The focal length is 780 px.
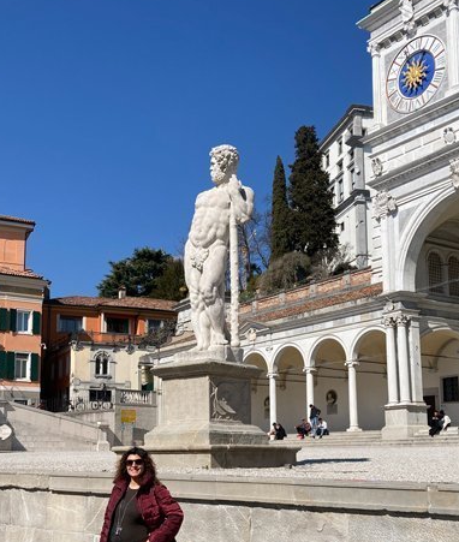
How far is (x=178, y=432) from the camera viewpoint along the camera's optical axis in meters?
8.83

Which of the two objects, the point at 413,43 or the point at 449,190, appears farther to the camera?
the point at 413,43

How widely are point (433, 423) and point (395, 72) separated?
17.1 m

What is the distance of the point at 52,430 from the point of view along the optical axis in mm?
35143

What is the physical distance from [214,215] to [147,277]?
67.0m

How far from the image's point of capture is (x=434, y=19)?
118 ft

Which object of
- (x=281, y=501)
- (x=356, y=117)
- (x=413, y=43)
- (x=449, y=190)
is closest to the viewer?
(x=281, y=501)

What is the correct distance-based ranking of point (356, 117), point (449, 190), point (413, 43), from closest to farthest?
point (449, 190) < point (413, 43) < point (356, 117)

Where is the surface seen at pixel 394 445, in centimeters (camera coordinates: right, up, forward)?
(621, -655, 2901)

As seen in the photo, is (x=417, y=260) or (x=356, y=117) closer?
(x=417, y=260)

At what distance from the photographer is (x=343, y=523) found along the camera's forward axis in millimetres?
5055

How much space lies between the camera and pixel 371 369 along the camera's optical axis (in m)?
37.8

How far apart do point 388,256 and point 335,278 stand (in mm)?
6208

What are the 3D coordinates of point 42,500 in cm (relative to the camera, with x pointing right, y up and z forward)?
(-186, -228, 762)

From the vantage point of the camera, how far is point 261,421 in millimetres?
45419

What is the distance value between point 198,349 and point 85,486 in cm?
276

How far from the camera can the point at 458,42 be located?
113 feet

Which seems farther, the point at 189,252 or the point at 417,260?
the point at 417,260

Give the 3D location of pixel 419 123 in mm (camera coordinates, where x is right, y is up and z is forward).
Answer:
(8723, 6761, 35855)

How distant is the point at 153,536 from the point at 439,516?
5.75 feet

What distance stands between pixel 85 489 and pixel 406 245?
27.4 m

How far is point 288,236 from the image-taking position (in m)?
55.2

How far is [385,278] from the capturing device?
33326 mm
